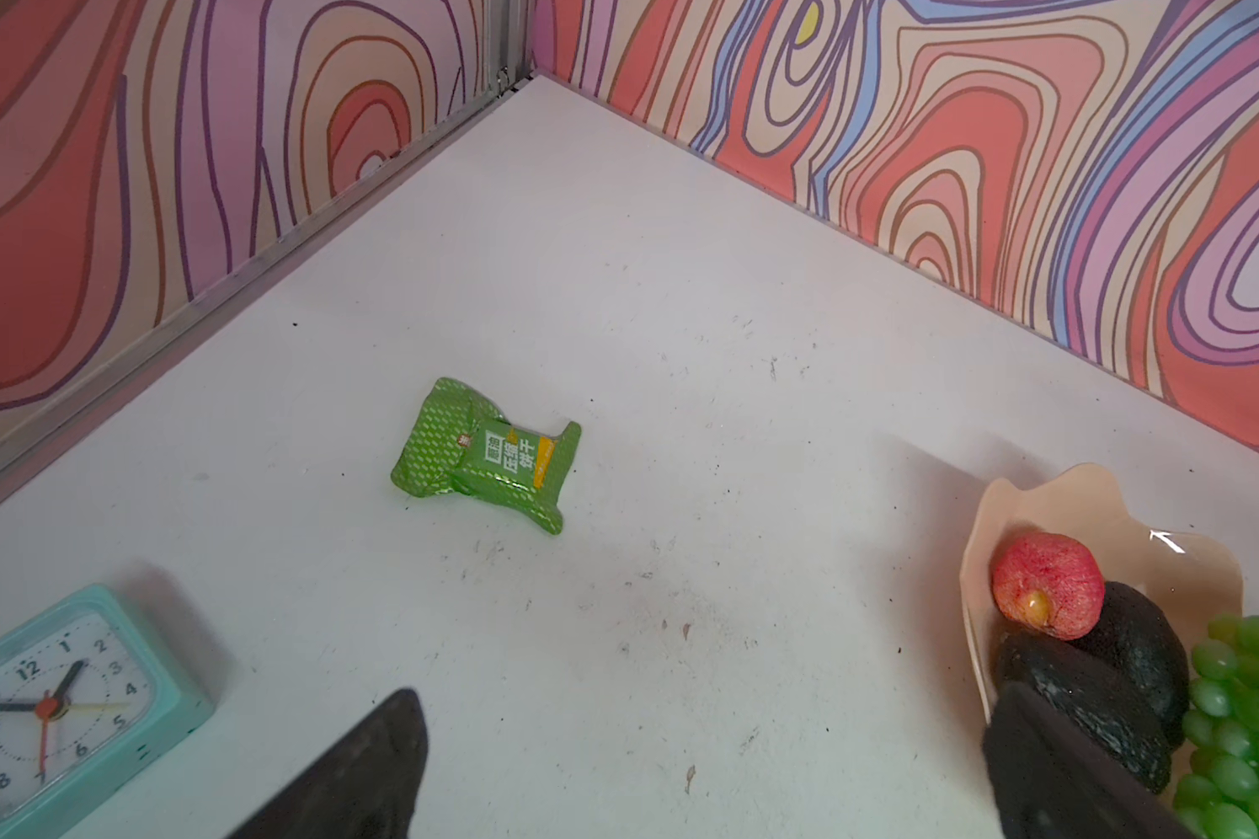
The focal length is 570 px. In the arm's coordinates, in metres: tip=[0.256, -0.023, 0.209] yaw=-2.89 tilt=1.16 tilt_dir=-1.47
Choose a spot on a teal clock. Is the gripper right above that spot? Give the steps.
Teal clock: at (53, 715)
Where the gripper would land: (541, 823)
Error right in the picture ~ -0.173 m
Error up in the picture ~ 0.026 m
Picture right, in the arm's axes = (cos(yaw), sin(yaw)) = (cos(-2.89), sin(-2.89)) = (-0.969, -0.249)
Picture up, in the arm's axes = (-sin(yaw), cos(yaw)) = (0.249, -0.969)
Move = error right * picture right + error up * picture up = -0.173 * (-0.969, -0.249) + 0.026 * (0.249, -0.969) = (0.174, 0.018) m
Goal = tip + move = (0.256, -0.023) + (0.174, 0.018) = (0.430, -0.005) m
Length of the move = sqrt(0.174**2 + 0.018**2) = 0.175 m
Lined up (within 0.02 m)? 0.175 >= 0.02, so no
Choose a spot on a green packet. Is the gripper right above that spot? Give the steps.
Green packet: at (486, 459)
Where the gripper would land: (541, 823)
Error right in the picture ~ -0.056 m
Error up in the picture ~ 0.150 m
Picture right, in the arm's axes = (cos(yaw), sin(yaw)) = (cos(-2.89), sin(-2.89)) = (-0.969, -0.249)
Picture up, in the arm's axes = (-sin(yaw), cos(yaw)) = (0.249, -0.969)
Move = error right * picture right + error up * picture up = -0.056 * (-0.969, -0.249) + 0.150 * (0.249, -0.969) = (0.092, -0.131) m
Goal = tip + move = (0.256, -0.023) + (0.092, -0.131) = (0.348, -0.154) m
Length of the move = sqrt(0.092**2 + (-0.131)**2) = 0.160 m
Lined up (within 0.02 m)? 0.160 >= 0.02, so no
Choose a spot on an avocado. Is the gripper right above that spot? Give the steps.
Avocado: at (1086, 691)
Where the gripper would land: (541, 823)
Error right in the picture ~ 0.268 m
Error up in the picture ~ 0.052 m
Picture right, in the arm's axes = (cos(yaw), sin(yaw)) = (cos(-2.89), sin(-2.89)) = (-0.969, -0.249)
Picture up, in the arm's axes = (-sin(yaw), cos(yaw)) = (0.249, -0.969)
Move = error right * picture right + error up * picture up = 0.268 * (-0.969, -0.249) + 0.052 * (0.249, -0.969) = (-0.247, -0.117) m
Goal = tip + move = (0.256, -0.023) + (-0.247, -0.117) = (0.009, -0.140) m
Length of the move = sqrt((-0.247)**2 + (-0.117)**2) = 0.273 m
Lined up (within 0.02 m)? 0.273 >= 0.02, so no
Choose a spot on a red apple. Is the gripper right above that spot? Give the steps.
Red apple: at (1047, 574)
Where the gripper would land: (541, 823)
Error right in the picture ~ 0.269 m
Error up in the picture ~ 0.112 m
Picture right, in the arm's axes = (cos(yaw), sin(yaw)) = (cos(-2.89), sin(-2.89)) = (-0.969, -0.249)
Picture up, in the arm's axes = (-sin(yaw), cos(yaw)) = (0.249, -0.969)
Move = error right * picture right + error up * picture up = 0.269 * (-0.969, -0.249) + 0.112 * (0.249, -0.969) = (-0.233, -0.176) m
Goal = tip + move = (0.256, -0.023) + (-0.233, -0.176) = (0.023, -0.199) m
Length of the move = sqrt((-0.233)**2 + (-0.176)**2) = 0.292 m
Lined up (within 0.02 m)? 0.292 >= 0.02, so no
